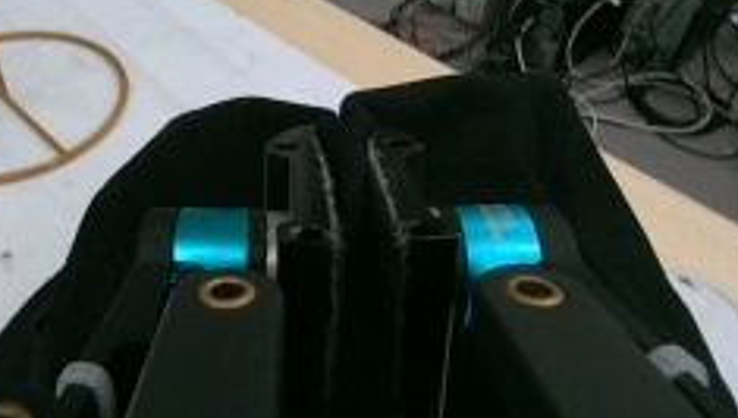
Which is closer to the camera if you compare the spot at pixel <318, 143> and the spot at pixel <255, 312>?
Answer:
the spot at pixel <255, 312>
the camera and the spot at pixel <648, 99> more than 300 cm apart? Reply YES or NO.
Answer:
NO
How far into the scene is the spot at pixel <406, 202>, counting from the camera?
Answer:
8.4 cm
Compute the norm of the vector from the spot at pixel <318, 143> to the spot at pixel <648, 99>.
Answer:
164.8 cm
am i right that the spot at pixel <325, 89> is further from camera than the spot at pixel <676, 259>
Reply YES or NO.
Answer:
YES
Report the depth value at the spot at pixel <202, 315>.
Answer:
6.6 cm
